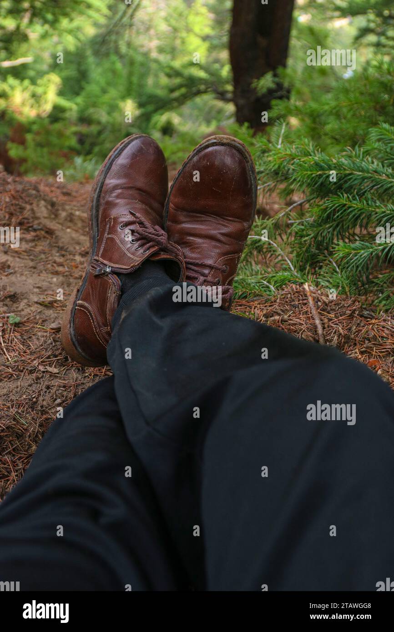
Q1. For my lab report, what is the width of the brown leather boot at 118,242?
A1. 117 mm

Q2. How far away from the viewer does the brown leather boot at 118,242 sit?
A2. Its depth is about 781 mm.

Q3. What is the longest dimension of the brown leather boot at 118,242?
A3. It's 281 mm long.

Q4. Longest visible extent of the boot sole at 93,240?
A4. Around 271 mm, longest side.

